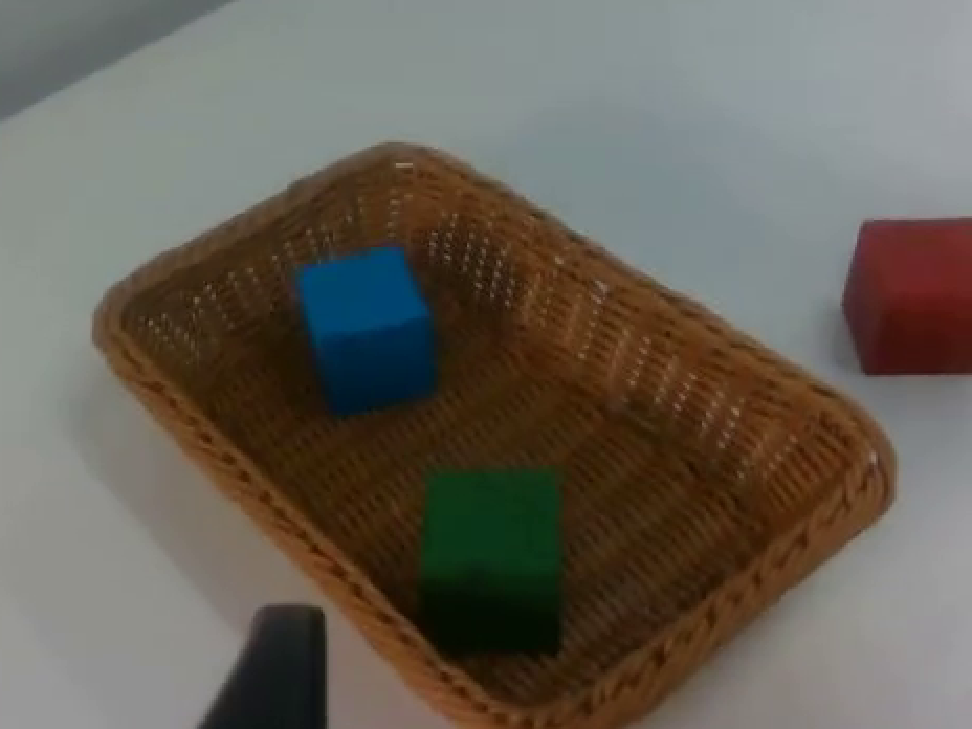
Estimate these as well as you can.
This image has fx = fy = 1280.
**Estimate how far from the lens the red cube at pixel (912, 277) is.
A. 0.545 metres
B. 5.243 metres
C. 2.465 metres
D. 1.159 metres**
A

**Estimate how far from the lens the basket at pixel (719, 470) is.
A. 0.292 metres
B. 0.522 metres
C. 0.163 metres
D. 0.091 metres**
B

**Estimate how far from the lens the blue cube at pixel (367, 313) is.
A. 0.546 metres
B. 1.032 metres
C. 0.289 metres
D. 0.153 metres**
A

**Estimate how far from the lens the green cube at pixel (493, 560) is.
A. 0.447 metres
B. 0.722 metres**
A

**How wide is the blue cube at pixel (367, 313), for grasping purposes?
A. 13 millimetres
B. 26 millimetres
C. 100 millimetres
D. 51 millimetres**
D

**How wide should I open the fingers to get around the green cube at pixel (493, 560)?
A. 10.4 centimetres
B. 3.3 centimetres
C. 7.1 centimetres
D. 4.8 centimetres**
D

